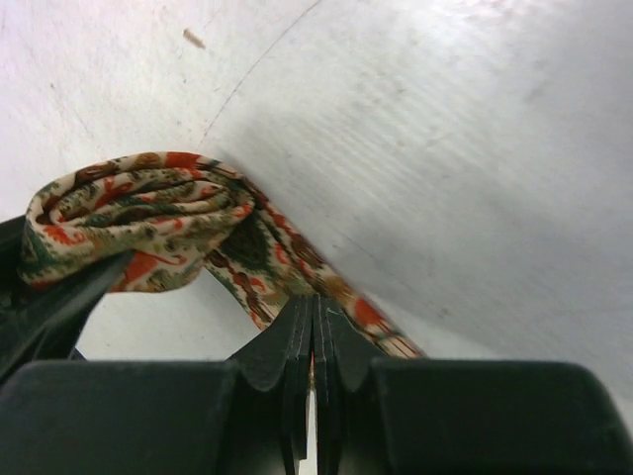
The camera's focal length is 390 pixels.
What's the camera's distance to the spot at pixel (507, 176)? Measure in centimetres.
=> The camera is 11.5 cm from the spot at pixel (507, 176).
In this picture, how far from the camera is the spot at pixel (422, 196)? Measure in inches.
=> Depth: 5.2 in.
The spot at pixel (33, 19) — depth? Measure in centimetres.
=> It's about 20.9 cm away.
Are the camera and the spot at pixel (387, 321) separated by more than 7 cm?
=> yes
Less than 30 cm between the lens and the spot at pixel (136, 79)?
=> yes
